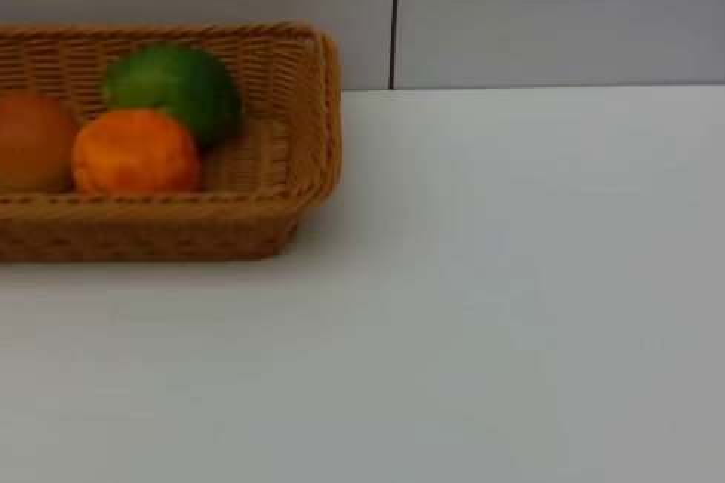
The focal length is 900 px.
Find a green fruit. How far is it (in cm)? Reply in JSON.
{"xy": [180, 80], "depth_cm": 58.3}
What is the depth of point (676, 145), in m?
0.648
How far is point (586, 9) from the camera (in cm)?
64.7
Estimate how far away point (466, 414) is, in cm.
48.1
